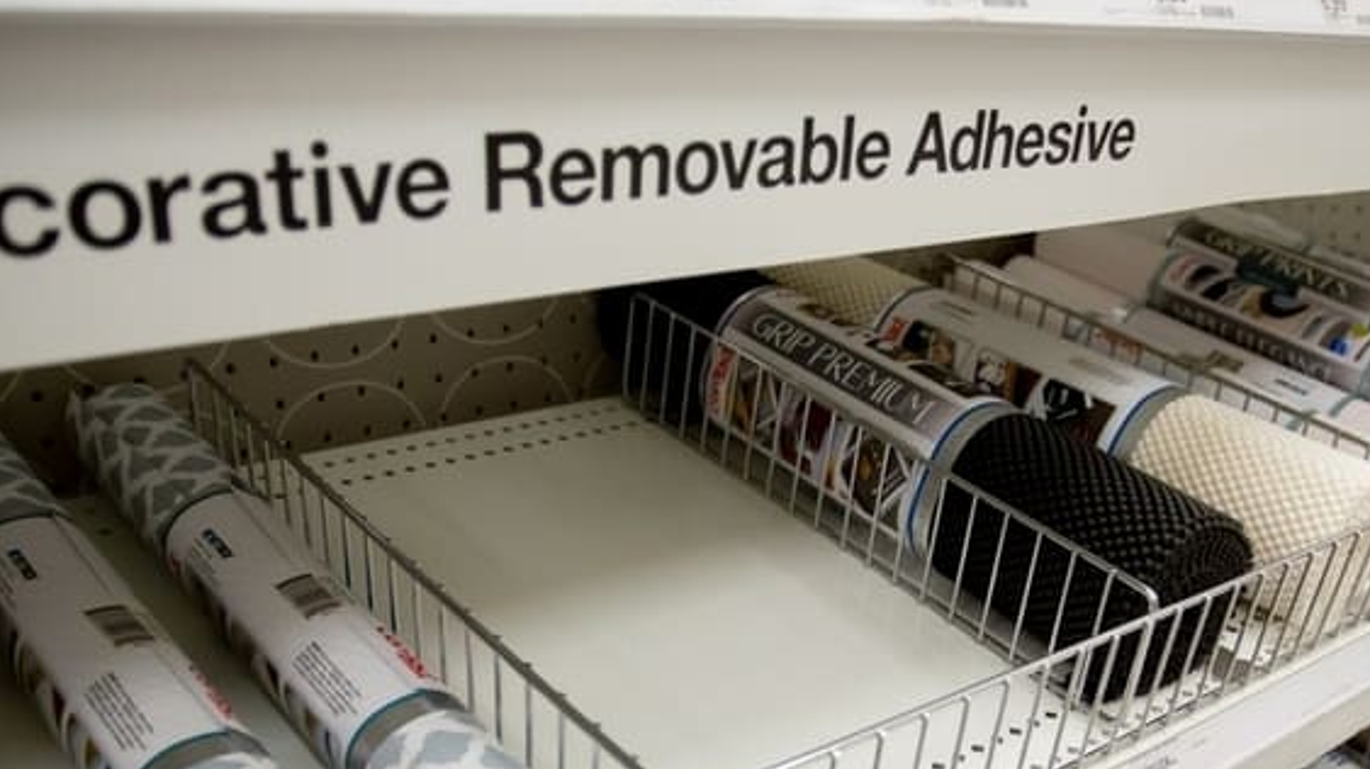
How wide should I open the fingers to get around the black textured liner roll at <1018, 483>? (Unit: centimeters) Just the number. 9.5
